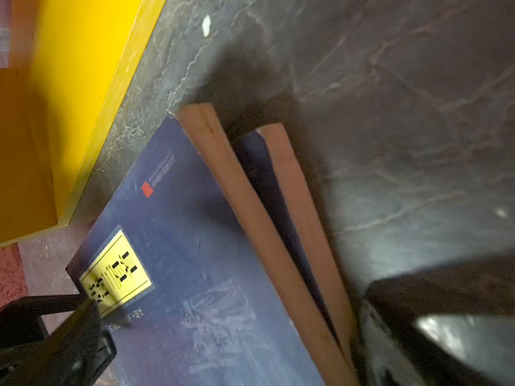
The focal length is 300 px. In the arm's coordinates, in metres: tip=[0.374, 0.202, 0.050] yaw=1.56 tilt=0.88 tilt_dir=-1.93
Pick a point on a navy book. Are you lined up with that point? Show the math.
Navy book: at (212, 359)
Spot straight below the gripper: (238, 307)
Gap right in the picture ≈ -0.015 m
Gap up in the picture ≈ -0.030 m
Picture right, in the arm's axes = (cos(yaw), sin(yaw)) = (cos(1.56), sin(1.56)) = (0.011, 1.000)
Picture up, in the arm's axes = (-sin(yaw), cos(yaw)) = (-1.000, 0.011)
Move = gap right × picture right + gap up × picture up = -0.015 × (0.011, 1.000) + (-0.030) × (-1.000, 0.011) = (0.030, -0.015) m
Target = tip + move = (0.374, 0.202) + (0.030, -0.015) = (0.404, 0.187) m
Length of the move = √(0.030² + (-0.015)²) = 0.034 m
Lined up (within 0.02 m)? 0.034 ≥ 0.02, so no
